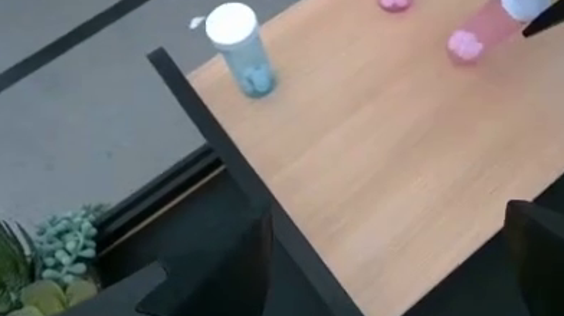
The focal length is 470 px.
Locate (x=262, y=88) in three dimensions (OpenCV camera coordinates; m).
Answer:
(-0.011, -0.043, 0.287)

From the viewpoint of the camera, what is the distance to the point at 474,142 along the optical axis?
256 mm

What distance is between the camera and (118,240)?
0.439m

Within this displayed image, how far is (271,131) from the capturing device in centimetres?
28.3

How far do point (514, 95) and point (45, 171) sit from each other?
151.7 cm

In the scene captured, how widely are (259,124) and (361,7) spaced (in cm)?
10.6

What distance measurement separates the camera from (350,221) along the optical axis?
25.4cm

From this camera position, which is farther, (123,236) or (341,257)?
(123,236)

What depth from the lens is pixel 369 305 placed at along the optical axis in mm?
236

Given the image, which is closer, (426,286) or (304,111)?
(426,286)

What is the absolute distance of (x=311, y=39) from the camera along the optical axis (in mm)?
303

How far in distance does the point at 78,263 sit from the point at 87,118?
4.226 feet

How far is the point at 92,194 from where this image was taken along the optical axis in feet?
4.775

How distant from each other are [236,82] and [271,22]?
51 millimetres

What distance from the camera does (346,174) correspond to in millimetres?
264

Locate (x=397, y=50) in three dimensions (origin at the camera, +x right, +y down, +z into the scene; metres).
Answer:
(0.074, -0.068, 0.288)

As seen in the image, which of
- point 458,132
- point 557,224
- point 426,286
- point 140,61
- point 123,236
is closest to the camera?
point 557,224

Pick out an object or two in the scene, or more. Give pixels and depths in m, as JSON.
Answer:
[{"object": "white-capped pink bottle", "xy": [487, 25], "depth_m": 0.233}, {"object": "blue bottle", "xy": [239, 48], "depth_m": 0.247}]
